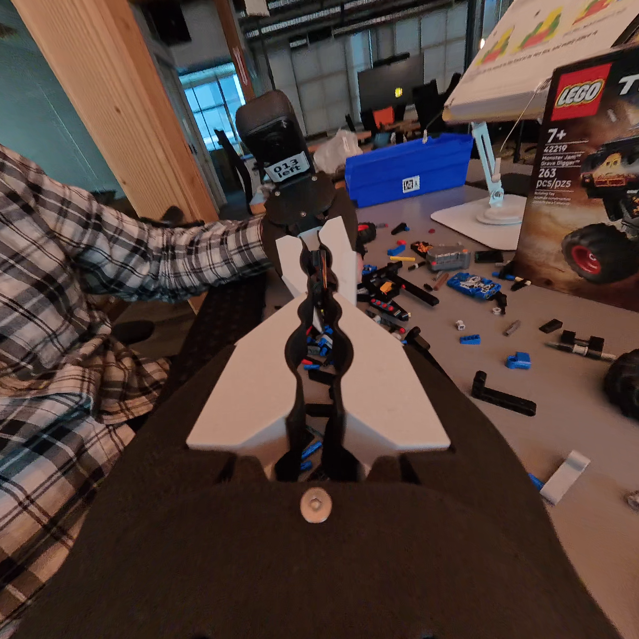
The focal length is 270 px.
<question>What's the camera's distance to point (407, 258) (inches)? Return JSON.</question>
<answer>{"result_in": 16.1}</answer>
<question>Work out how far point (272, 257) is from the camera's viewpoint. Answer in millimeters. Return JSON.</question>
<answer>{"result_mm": 254}</answer>
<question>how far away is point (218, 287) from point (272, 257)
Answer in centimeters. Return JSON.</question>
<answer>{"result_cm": 21.3}</answer>
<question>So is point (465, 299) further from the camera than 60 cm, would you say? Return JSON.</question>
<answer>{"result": false}</answer>
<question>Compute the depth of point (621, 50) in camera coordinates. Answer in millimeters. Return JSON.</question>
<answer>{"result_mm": 183}</answer>
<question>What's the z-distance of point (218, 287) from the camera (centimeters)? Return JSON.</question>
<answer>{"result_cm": 43.1}</answer>
